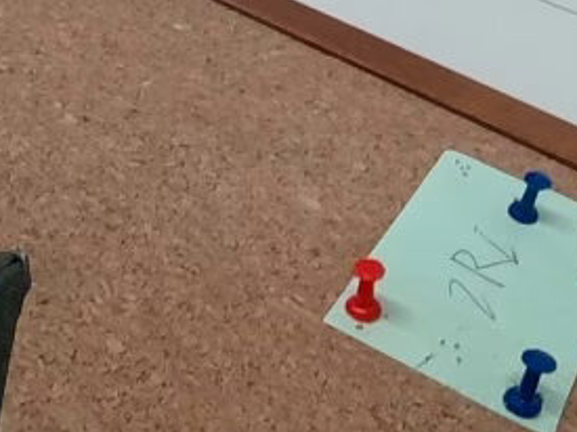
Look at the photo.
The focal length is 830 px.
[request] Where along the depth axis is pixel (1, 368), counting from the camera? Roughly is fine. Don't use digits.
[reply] Nine centimetres
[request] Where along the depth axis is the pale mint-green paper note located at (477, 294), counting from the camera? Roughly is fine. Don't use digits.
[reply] Nineteen centimetres
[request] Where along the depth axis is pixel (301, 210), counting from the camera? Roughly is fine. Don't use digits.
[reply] Twenty centimetres
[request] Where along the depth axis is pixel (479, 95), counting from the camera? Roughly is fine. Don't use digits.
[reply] Twenty-five centimetres
